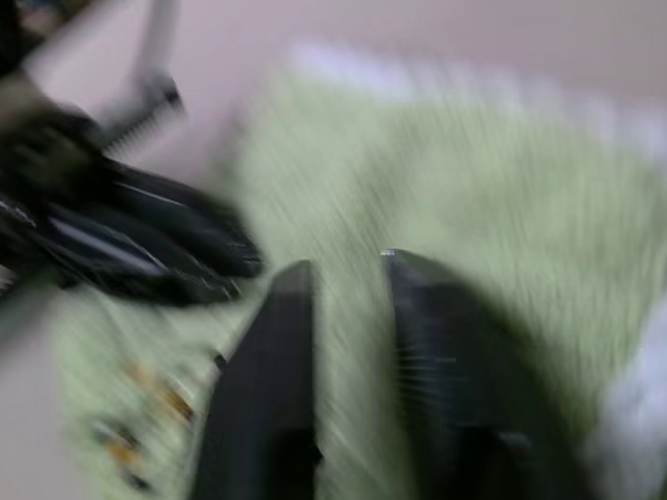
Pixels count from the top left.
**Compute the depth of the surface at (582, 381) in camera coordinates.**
The camera is 8.9 cm from the surface at (582, 381).

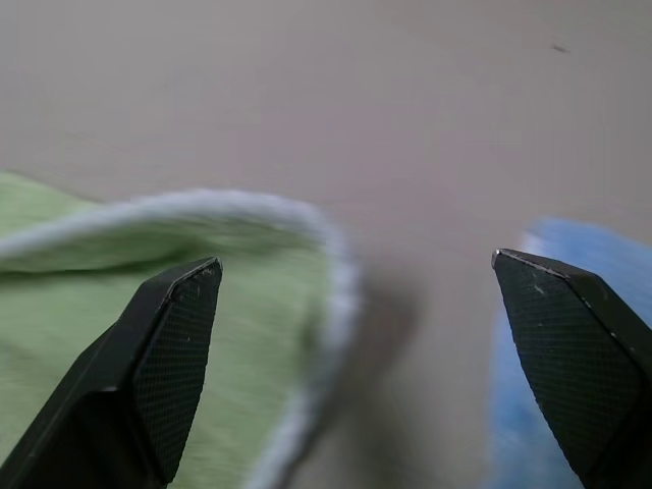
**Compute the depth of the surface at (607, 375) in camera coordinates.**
The camera is 6.3 cm from the surface at (607, 375).

